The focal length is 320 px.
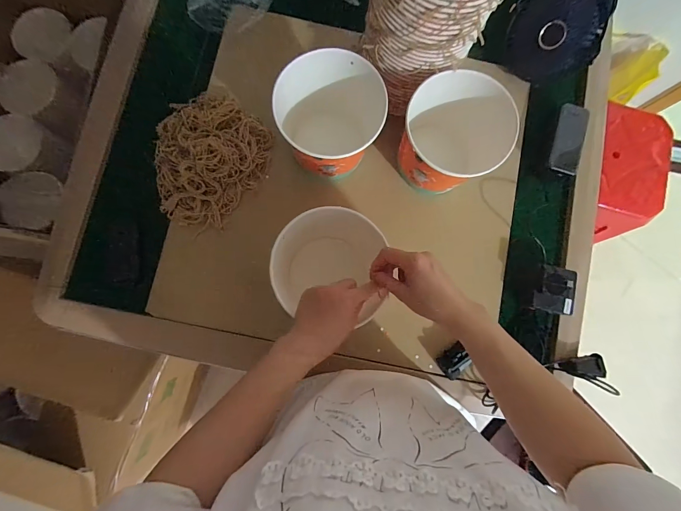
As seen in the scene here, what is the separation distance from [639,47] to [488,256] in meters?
0.862

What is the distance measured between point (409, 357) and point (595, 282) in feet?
5.238

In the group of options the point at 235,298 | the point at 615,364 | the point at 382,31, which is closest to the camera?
the point at 382,31

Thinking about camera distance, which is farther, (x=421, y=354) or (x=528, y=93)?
(x=528, y=93)

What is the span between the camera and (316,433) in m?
0.284

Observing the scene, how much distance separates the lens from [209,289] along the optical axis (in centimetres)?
52.6

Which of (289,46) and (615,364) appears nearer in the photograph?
(289,46)

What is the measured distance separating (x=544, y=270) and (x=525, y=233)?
0.234 feet

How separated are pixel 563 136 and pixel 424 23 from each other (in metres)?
0.346

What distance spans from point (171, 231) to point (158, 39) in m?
0.369

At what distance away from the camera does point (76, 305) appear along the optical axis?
0.515 m

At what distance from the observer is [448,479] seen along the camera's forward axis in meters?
0.234

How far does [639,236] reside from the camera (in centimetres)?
167.3

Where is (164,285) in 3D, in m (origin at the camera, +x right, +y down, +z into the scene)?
(-0.293, 0.050, 0.525)

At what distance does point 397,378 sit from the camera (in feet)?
1.473

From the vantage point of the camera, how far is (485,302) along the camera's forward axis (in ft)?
1.830

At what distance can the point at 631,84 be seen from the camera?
3.013ft

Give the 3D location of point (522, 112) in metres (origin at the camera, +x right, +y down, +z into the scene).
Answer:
(0.353, -0.276, 0.612)

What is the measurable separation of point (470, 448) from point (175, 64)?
0.747m

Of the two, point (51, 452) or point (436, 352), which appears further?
point (51, 452)

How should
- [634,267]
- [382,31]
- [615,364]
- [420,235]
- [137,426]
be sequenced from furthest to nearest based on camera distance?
[615,364]
[634,267]
[137,426]
[420,235]
[382,31]

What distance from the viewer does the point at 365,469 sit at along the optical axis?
0.235 metres

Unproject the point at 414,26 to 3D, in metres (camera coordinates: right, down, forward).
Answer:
(0.094, -0.290, 0.400)
